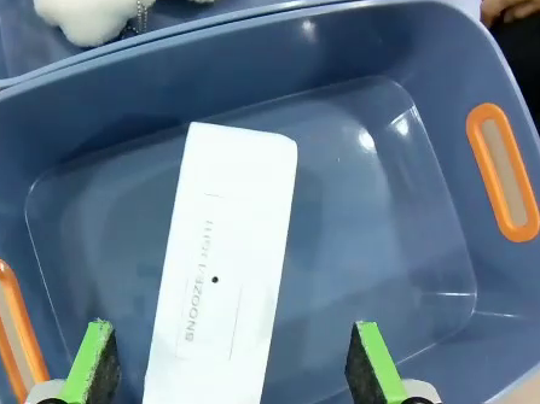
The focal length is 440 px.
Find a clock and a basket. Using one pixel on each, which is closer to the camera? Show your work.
Clock: pixel (220, 293), depth ~ 16.8 cm
Basket: pixel (504, 179), depth ~ 21.3 cm
Comparison: 16.8 < 21.3
Closer to the camera: clock
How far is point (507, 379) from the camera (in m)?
0.17
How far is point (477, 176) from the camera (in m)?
0.23
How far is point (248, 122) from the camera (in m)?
0.26
